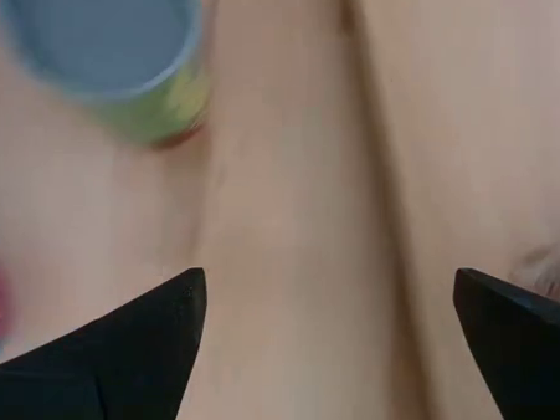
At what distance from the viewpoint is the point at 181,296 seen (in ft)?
0.292

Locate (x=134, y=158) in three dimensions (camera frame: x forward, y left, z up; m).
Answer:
(0.217, 0.076, 0.027)

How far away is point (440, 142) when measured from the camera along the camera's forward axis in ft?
0.621

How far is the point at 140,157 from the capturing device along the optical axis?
8.55 inches

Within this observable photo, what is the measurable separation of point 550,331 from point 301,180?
165 millimetres

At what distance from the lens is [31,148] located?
211 mm

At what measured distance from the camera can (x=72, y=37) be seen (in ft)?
0.457

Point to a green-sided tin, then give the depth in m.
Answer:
(109,55), 0.140 m

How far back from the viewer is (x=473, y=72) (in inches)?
7.64

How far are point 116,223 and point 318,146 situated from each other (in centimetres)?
11.6

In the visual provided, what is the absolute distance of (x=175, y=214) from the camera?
0.712 feet

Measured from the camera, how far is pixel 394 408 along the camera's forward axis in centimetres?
22.3

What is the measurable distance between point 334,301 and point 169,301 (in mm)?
152

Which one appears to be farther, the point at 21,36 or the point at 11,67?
the point at 11,67

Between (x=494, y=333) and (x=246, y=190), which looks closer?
(x=494, y=333)

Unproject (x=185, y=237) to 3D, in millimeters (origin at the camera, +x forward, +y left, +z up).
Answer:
(217, 50, -15)

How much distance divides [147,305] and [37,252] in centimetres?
15.7
